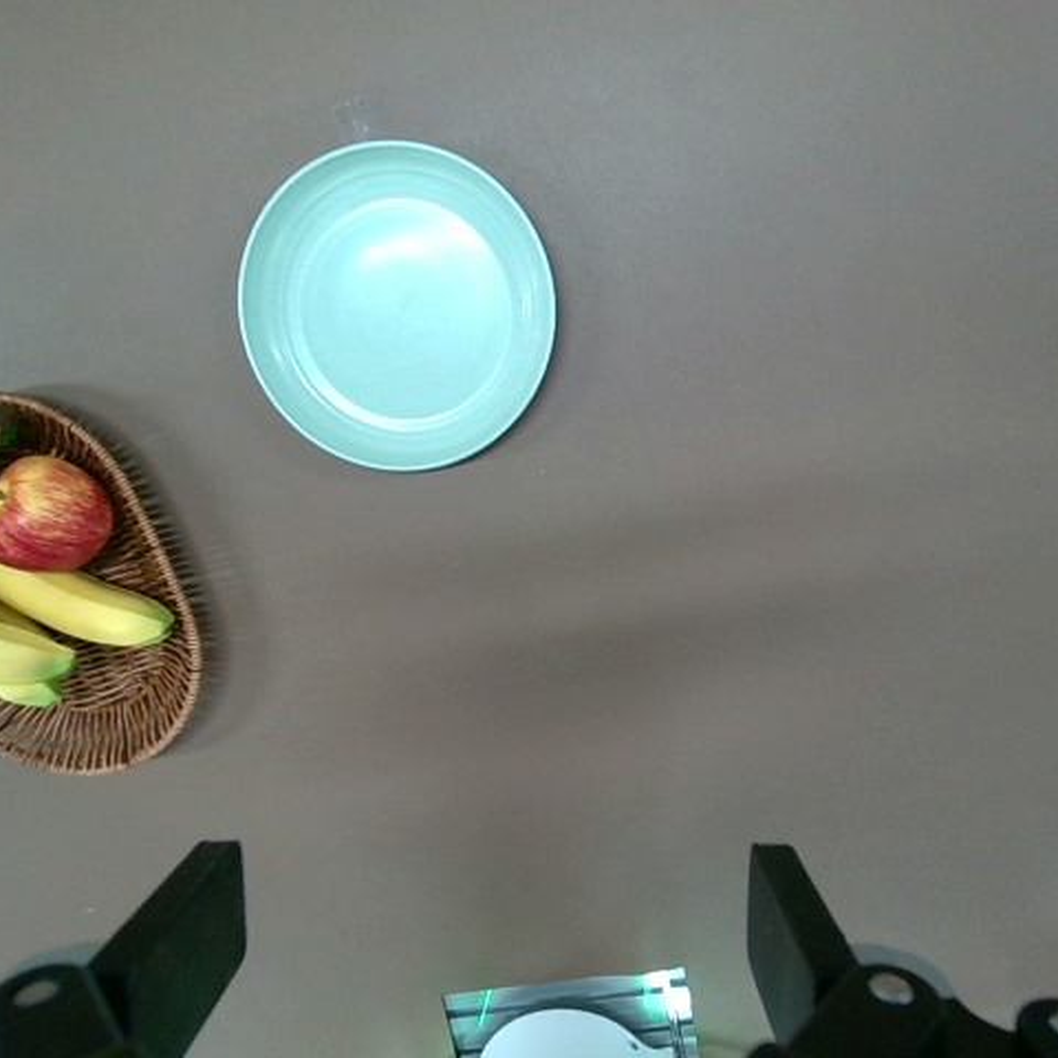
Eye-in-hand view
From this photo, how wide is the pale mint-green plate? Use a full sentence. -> The real-world width of the pale mint-green plate is close to 19.7 cm.
